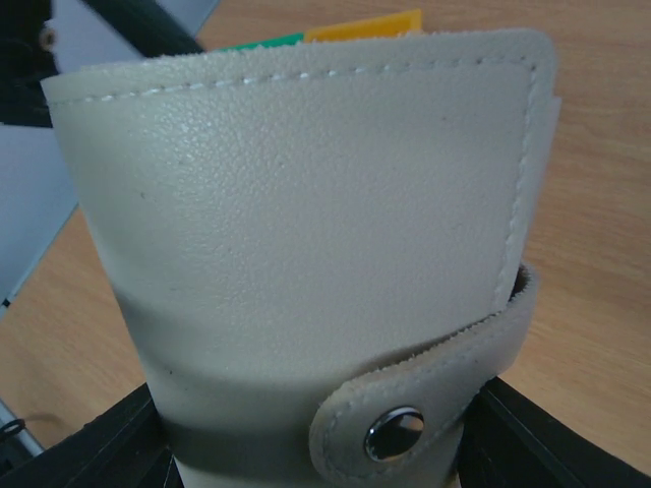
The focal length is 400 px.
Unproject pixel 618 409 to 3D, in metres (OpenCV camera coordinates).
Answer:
(0.204, 0.116, 0.272)

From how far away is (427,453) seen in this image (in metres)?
0.08

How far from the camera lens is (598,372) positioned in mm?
284

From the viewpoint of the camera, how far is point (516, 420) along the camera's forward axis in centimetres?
6.4

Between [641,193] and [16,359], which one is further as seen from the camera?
[16,359]

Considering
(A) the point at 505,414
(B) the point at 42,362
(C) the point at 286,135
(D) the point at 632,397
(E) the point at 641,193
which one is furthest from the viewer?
(B) the point at 42,362

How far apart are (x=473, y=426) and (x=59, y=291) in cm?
55.7

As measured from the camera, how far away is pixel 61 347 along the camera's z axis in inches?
18.24

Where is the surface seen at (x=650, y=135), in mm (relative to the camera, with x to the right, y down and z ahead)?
(278, -89, 335)

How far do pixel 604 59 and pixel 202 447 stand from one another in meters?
0.47

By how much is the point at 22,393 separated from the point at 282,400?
21.40 inches

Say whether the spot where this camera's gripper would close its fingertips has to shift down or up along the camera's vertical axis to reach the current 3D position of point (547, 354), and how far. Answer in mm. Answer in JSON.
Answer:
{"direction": "down", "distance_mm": 52}

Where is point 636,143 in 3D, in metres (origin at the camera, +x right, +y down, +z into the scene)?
(0.267, -0.083, 0.337)

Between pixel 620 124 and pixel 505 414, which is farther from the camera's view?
pixel 620 124

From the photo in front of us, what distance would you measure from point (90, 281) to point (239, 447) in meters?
0.50

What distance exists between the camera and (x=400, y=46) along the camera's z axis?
4.4cm

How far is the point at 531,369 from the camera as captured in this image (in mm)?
299

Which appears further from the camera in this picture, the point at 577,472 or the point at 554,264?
the point at 554,264

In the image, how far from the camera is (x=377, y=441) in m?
0.06

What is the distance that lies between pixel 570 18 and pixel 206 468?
0.51 meters

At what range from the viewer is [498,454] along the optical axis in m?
0.07

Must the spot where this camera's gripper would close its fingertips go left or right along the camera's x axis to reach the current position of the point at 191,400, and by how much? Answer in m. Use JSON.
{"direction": "left", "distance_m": 0.021}

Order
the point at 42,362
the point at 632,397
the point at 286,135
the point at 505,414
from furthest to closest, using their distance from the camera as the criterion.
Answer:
the point at 42,362 → the point at 632,397 → the point at 505,414 → the point at 286,135

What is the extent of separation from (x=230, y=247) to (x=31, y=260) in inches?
27.78

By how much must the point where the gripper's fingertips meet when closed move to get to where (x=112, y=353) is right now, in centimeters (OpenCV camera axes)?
(-23.1, 8.9, 34.0)

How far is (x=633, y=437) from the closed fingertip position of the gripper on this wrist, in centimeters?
28.4

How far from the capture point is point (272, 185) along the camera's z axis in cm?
4.8
